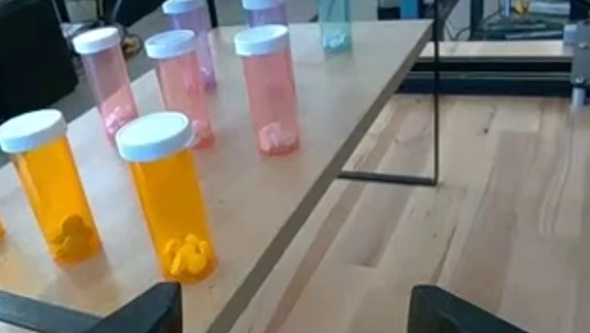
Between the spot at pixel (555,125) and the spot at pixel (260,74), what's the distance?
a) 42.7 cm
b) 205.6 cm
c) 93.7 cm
a)
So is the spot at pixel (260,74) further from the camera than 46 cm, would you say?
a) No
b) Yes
a)
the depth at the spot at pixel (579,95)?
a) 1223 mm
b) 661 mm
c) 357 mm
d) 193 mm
b)
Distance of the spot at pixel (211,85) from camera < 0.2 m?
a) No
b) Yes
a)
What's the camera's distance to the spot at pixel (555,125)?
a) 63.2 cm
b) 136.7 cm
a)
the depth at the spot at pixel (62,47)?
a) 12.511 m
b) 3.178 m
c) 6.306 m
b)
